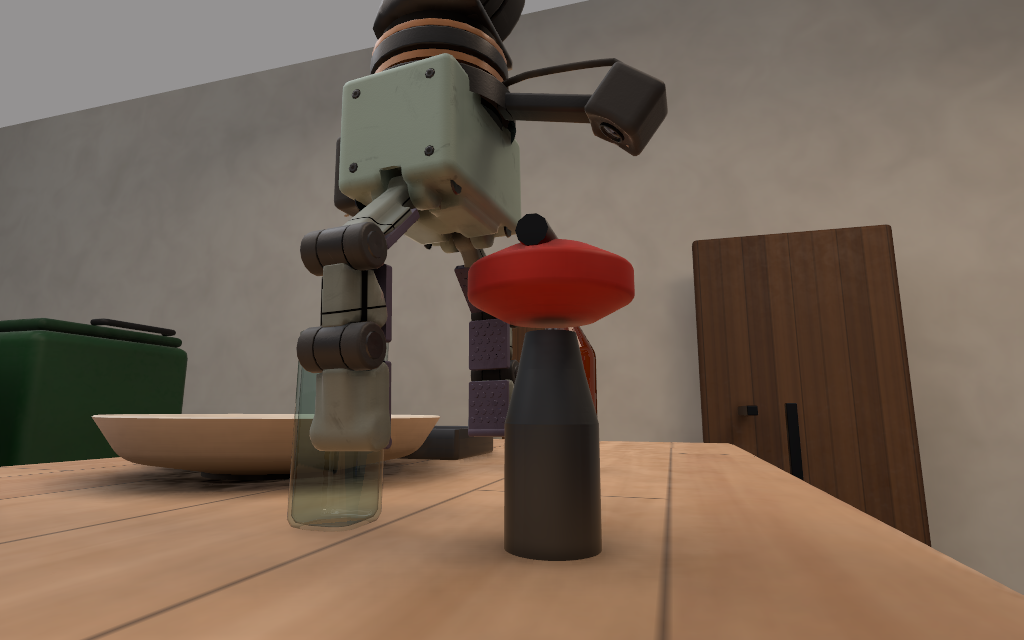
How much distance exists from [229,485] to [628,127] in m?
0.337

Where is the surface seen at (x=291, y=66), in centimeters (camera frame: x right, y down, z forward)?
(-163.8, -188.3, 393.5)

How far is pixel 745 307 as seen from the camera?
248.4 centimetres

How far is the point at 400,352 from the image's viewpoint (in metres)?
3.282

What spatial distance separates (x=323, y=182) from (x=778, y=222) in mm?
2881

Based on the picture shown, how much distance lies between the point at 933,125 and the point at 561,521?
338.7 cm

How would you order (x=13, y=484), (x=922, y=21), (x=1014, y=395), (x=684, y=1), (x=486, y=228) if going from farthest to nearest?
(x=684, y=1), (x=922, y=21), (x=1014, y=395), (x=13, y=484), (x=486, y=228)

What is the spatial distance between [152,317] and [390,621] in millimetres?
4615

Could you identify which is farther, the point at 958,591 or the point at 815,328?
the point at 815,328

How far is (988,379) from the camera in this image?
7.889ft

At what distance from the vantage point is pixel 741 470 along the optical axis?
0.461 meters

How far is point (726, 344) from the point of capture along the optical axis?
248.1cm

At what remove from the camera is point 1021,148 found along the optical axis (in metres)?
2.517

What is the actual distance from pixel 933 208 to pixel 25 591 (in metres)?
3.330

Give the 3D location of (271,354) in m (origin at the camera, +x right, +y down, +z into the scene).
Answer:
(-1.615, 0.232, 3.557)

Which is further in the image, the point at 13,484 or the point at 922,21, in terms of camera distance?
the point at 922,21

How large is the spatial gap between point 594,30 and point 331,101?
6.157ft

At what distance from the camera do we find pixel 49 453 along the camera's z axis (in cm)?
203.0

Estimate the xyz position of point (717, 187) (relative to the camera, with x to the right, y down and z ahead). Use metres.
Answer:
(1.123, -0.724, 2.894)

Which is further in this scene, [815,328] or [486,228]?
[815,328]

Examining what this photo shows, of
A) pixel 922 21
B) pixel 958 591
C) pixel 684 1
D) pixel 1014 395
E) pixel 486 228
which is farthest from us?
pixel 684 1

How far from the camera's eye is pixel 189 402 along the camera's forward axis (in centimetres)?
368.8

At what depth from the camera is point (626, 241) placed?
2.990 metres
